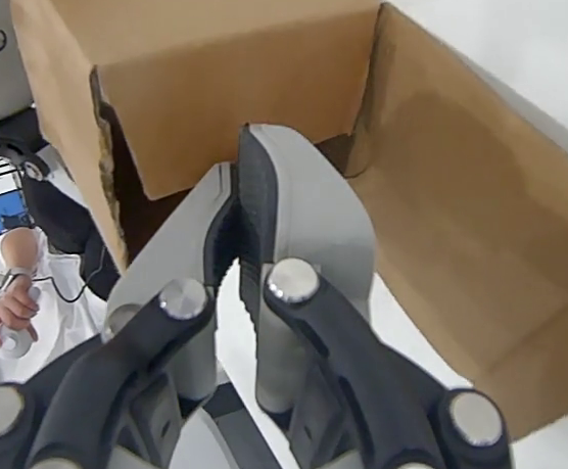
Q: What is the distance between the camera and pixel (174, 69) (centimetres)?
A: Around 9.9 cm.
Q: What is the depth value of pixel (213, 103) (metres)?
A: Maybe 0.111 m.
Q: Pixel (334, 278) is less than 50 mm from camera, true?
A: No
